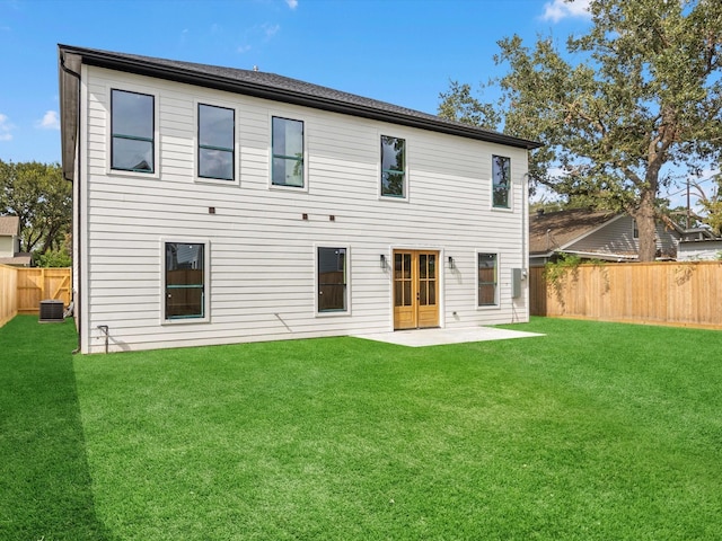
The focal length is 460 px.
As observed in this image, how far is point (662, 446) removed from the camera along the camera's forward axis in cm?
380

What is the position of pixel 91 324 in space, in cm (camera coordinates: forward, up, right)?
(778, -91, -455)

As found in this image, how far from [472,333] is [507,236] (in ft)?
11.7

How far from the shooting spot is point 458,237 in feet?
38.9

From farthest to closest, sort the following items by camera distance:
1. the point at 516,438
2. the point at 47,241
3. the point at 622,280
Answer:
the point at 47,241 > the point at 622,280 > the point at 516,438

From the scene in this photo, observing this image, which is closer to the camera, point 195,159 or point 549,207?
point 195,159

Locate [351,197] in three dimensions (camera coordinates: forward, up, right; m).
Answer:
(10.33, 1.64, -0.22)

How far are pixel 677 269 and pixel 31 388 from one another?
14362 mm

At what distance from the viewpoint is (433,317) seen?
37.8 feet

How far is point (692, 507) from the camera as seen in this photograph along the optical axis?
9.14 feet

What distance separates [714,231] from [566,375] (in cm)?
2101

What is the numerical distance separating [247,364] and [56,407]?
2.65m

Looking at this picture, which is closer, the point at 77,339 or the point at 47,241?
the point at 77,339

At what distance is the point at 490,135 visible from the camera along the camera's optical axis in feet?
39.4

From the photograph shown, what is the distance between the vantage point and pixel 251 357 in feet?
24.6

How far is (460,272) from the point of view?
1185 cm

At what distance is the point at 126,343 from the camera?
26.3ft

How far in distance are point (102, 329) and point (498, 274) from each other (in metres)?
9.47

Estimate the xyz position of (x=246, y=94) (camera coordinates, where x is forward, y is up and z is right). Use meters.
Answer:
(9.05, 3.48, -2.26)

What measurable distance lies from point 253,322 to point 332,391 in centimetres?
421

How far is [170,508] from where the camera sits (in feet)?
8.90

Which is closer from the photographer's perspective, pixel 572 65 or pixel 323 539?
pixel 323 539

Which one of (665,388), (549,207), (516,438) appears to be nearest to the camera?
(516,438)
